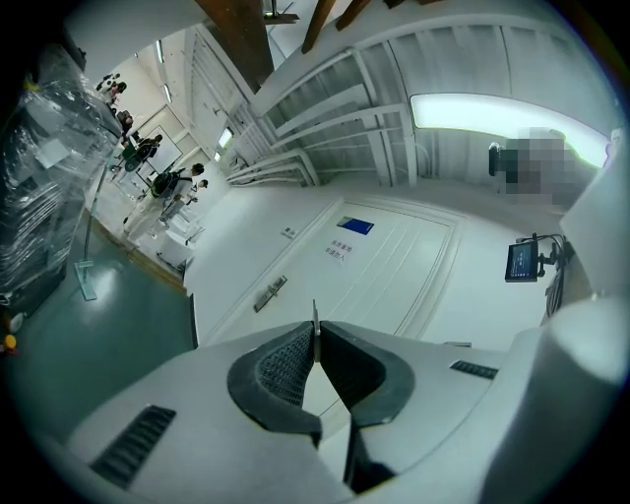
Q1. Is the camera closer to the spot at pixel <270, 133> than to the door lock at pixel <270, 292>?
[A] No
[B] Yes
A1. [A] No

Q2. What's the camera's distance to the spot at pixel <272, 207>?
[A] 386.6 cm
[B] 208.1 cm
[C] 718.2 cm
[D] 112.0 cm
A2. [B] 208.1 cm

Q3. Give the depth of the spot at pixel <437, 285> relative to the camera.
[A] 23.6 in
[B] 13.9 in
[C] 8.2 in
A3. [A] 23.6 in

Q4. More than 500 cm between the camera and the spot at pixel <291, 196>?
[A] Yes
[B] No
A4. [B] No

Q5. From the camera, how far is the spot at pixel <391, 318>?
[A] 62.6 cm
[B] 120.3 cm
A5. [A] 62.6 cm

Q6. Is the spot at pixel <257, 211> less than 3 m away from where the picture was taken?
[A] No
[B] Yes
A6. [B] Yes

